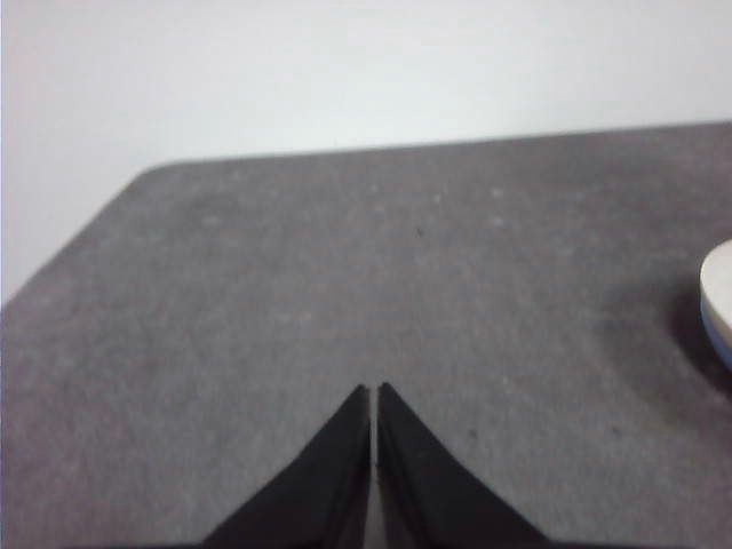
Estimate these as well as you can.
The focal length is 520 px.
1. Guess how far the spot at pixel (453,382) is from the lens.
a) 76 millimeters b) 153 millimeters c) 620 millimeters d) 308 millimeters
d
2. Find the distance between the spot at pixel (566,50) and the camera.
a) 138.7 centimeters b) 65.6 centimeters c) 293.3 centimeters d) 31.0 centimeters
b
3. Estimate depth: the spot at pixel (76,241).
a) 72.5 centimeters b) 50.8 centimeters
b
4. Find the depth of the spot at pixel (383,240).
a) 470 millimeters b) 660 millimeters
a
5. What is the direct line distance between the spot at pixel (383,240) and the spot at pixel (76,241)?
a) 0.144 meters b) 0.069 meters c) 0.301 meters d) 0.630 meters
c
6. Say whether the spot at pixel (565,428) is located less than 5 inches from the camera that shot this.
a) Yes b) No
b
